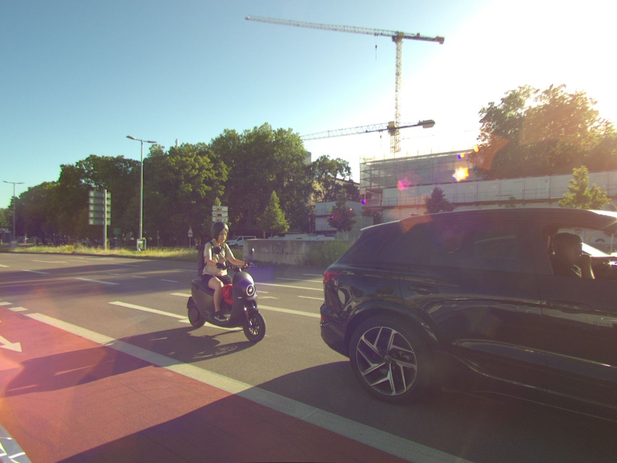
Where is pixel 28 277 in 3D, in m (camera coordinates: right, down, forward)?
(-10.76, 1.72, 14.26)

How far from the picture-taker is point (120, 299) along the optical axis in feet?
29.9

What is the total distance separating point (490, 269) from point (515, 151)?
199 ft

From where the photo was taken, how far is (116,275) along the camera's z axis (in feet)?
48.6

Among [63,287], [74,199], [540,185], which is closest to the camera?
[63,287]

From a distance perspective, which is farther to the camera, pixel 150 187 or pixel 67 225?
pixel 67 225

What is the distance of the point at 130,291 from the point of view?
33.6 feet

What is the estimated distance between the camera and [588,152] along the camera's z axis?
5300 centimetres

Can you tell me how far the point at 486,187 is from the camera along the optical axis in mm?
46959

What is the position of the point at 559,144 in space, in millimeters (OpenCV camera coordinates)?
(33610, -11448, 53422)

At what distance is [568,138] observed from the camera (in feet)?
158

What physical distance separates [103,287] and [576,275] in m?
11.8

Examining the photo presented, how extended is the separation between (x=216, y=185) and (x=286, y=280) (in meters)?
54.8

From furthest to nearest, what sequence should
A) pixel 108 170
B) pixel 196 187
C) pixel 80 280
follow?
pixel 108 170 → pixel 196 187 → pixel 80 280

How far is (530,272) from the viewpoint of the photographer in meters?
2.91

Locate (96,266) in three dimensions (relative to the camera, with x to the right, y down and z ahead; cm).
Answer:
(-1100, 177, 1944)

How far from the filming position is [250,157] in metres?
79.2

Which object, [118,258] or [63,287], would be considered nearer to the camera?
[63,287]

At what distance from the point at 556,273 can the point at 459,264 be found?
0.63m

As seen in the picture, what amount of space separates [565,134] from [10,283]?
56392 mm

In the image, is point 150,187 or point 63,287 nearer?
point 63,287

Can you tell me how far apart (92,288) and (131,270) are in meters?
5.69

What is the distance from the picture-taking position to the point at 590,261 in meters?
3.45
